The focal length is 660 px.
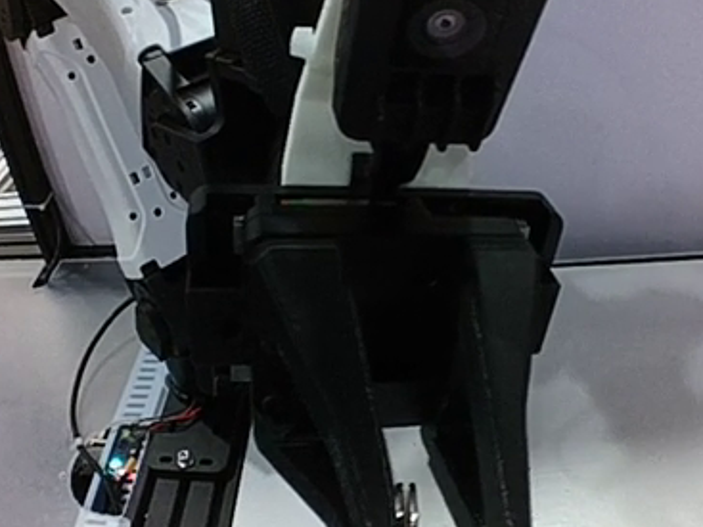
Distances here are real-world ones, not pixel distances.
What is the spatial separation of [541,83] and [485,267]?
50.8cm

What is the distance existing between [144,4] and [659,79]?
499 mm

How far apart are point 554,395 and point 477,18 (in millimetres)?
469

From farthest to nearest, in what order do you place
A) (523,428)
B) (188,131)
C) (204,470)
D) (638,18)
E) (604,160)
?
(604,160)
(638,18)
(204,470)
(188,131)
(523,428)

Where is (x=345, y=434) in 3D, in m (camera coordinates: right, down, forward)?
(-0.001, 0.033, 0.124)

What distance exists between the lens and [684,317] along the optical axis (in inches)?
22.79

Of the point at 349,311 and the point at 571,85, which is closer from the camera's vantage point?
the point at 349,311

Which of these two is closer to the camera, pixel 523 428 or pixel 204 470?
pixel 523 428

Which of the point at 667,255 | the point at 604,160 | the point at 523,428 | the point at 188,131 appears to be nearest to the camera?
the point at 523,428

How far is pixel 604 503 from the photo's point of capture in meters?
0.438

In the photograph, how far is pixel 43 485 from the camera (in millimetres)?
498

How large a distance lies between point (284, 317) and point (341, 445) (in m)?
0.029

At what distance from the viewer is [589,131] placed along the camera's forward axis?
625mm

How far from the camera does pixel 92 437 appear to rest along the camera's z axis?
1.771 ft

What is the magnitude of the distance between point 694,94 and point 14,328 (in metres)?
0.768

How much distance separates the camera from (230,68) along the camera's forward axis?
24.5cm

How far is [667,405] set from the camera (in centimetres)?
49.9

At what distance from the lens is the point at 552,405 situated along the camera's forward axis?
1.709ft

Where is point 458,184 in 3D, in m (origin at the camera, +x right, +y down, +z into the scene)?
(0.029, -0.021, 0.173)

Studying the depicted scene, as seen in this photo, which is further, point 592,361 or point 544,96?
point 544,96

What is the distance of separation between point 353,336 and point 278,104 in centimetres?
10.5

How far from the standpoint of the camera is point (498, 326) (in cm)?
14.1

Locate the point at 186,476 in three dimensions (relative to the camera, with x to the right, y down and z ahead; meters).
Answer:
(-0.134, 0.170, 0.499)
